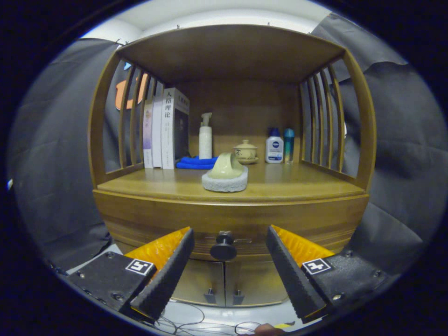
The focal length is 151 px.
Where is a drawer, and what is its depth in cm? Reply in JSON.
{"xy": [152, 219], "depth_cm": 20.2}
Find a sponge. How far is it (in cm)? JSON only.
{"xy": [226, 183], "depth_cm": 21.9}
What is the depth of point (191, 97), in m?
0.492
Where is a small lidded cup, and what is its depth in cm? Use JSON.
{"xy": [246, 152], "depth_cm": 45.7}
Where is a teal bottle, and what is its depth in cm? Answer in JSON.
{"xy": [289, 143], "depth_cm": 50.3}
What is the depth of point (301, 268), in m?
0.066
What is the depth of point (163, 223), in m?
0.203
